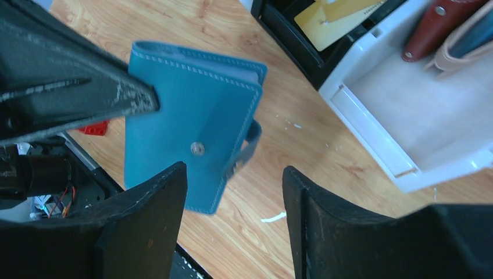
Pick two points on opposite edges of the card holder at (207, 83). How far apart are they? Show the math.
Real size: about 8.0 cm
Opposite edges: (130, 116), (257, 143)
Apparent size = sqrt((257 - 130)^2 + (143 - 116)^2) = 130 px
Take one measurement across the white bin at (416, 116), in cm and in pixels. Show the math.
Real size: about 11.9 cm
Opposite edges: (370, 31), (483, 167)
Apparent size = sqrt((483 - 370)^2 + (167 - 31)^2) = 177 px
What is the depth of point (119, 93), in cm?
13.5
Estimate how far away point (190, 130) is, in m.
0.151
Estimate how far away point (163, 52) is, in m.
0.132
